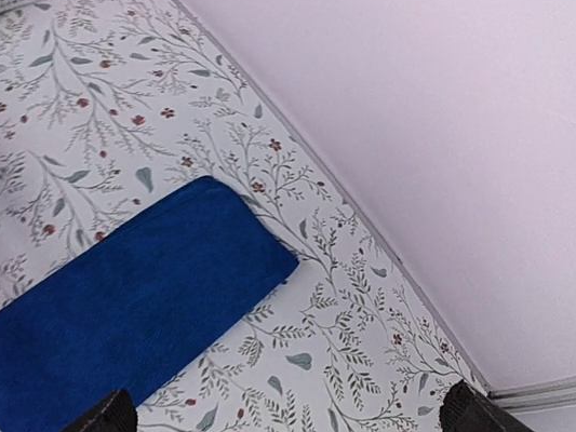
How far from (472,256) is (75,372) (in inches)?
18.03

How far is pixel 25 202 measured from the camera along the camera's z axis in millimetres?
306

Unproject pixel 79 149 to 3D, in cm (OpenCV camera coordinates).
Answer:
(-22.9, -7.4, 35.6)

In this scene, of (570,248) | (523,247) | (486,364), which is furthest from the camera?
(486,364)

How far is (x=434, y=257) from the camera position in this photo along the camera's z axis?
469 millimetres

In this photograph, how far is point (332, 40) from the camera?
1.375ft

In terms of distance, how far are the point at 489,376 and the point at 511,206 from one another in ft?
0.968

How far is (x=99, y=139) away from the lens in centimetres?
37.2

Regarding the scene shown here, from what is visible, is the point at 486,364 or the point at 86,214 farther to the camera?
the point at 486,364

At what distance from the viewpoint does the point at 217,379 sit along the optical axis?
32.4cm

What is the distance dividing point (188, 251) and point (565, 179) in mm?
398

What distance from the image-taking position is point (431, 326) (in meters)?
0.473

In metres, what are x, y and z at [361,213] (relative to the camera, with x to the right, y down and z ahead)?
(0.101, -0.004, 0.502)

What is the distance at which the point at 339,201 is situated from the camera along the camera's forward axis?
1.616ft

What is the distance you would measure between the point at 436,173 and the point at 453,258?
0.392ft

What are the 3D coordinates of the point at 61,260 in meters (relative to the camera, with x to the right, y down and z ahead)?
(-0.215, 0.042, 0.303)

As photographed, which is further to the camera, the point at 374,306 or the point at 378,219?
the point at 378,219

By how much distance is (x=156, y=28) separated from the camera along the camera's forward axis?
0.482 m

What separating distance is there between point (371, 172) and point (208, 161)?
0.690ft

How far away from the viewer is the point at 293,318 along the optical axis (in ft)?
1.275

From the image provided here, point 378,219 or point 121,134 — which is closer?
point 121,134

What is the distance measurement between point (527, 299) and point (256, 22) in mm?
527

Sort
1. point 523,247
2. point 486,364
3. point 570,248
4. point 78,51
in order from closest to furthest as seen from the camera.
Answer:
1. point 570,248
2. point 523,247
3. point 78,51
4. point 486,364
